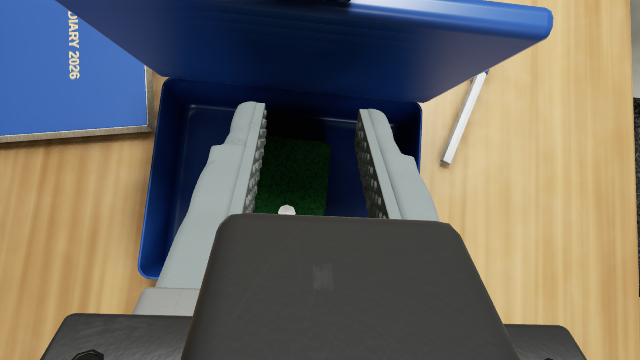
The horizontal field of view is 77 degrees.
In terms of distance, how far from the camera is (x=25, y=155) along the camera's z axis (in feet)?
1.129

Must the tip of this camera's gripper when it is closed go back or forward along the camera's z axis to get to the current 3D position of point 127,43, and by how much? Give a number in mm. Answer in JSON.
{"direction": "forward", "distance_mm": 43}

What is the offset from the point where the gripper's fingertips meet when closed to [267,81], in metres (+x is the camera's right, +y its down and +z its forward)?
(-0.032, -0.043, 0.104)

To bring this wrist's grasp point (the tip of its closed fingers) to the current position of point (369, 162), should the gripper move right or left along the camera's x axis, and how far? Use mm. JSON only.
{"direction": "right", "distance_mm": 20}

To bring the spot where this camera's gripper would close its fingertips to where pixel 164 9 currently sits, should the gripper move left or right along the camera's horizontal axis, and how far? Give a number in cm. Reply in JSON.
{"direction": "left", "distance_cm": 5.8}

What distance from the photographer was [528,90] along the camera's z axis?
388 millimetres

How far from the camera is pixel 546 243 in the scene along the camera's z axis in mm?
369

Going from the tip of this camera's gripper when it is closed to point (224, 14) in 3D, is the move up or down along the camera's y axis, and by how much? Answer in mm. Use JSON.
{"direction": "up", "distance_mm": 42}

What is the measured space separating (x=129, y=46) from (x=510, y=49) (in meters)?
0.189

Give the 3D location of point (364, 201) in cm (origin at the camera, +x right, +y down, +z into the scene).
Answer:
(4.0, 1.9, 35.9)

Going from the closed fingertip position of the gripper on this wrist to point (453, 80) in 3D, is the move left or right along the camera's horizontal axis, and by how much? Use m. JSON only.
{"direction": "right", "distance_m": 0.079}

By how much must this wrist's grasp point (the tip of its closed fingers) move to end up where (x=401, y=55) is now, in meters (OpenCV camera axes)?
(0.042, -0.036, 0.023)

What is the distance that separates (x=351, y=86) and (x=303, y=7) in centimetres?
11.9

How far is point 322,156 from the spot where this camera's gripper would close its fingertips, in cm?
16.0

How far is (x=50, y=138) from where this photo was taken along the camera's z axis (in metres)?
0.345

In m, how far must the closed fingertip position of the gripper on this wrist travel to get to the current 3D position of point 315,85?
0.111

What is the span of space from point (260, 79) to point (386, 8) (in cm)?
13.4

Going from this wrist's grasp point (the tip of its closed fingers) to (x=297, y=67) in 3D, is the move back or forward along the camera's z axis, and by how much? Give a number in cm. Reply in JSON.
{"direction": "forward", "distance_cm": 6.1}

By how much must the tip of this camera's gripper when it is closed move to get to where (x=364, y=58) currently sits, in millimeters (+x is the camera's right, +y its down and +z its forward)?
(26, -37, 33)

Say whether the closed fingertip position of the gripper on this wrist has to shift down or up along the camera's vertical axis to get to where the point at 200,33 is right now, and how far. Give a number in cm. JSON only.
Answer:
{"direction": "up", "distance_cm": 4.4}
